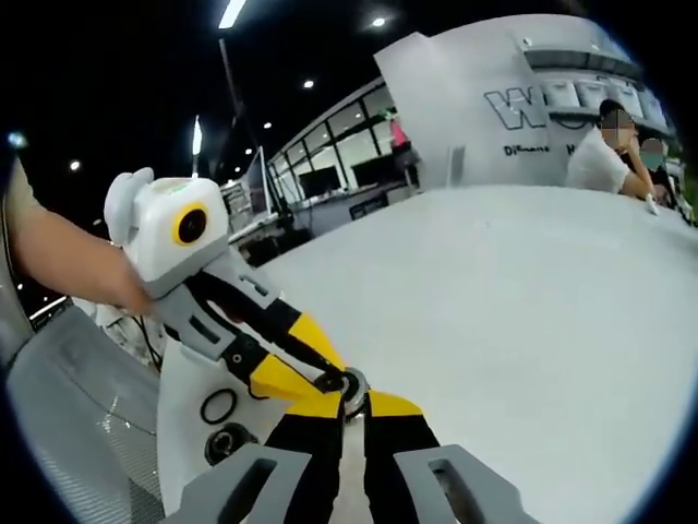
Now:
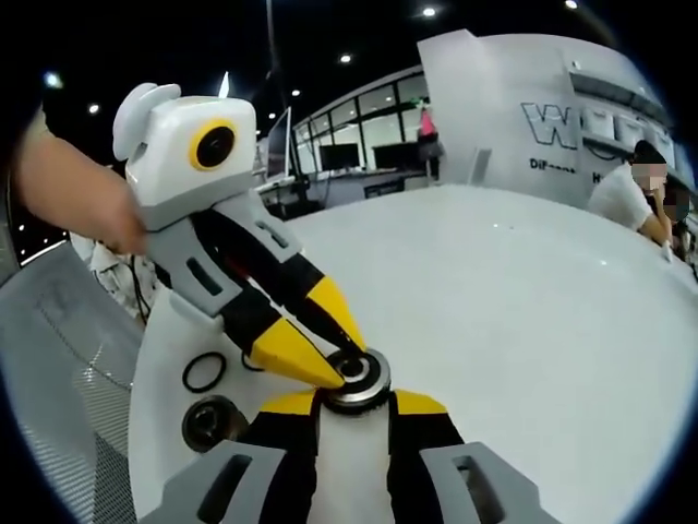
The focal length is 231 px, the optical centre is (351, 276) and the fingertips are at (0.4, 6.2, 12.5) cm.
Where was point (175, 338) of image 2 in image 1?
[188, 381]
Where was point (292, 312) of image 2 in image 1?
[281, 346]
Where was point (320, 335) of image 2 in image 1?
[306, 362]
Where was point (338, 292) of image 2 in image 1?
[315, 324]
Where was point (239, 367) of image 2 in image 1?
[247, 398]
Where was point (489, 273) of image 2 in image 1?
[466, 276]
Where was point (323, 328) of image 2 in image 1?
[307, 356]
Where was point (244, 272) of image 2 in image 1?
[237, 318]
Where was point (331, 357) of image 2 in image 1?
[317, 379]
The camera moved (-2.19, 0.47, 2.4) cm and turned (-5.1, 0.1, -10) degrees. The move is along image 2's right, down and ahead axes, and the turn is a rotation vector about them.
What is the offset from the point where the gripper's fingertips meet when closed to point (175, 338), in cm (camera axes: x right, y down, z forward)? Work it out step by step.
In image 1: (188, 381)
Lens distortion: too large to triangulate
Depth ≈ 19.0 cm
Right of the camera ≈ -19.2 cm
Down from the camera ≈ 6.7 cm
From the fingertips = (right, down, depth) − fingertips = (-19.2, 6.7, 19.0) − (0.4, 6.2, 12.5) = (-19.6, 0.5, 6.5) cm
Between the fingers? no
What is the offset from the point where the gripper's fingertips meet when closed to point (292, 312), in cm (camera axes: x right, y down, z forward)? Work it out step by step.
In image 1: (281, 346)
Lens distortion: too large to triangulate
Depth ≈ 13.5 cm
Right of the camera = (x − centre x) × depth / focal length = (292 − 351) × 13.5 / 231 = -3.4 cm
Down from the camera = (y − centre y) × depth / focal length = (312 − 276) × 13.5 / 231 = 2.1 cm
From the fingertips = (right, down, depth) − fingertips = (-3.4, 2.1, 13.5) − (0.4, 6.2, 12.5) = (-3.8, -4.1, 1.0) cm
Between the fingers? no
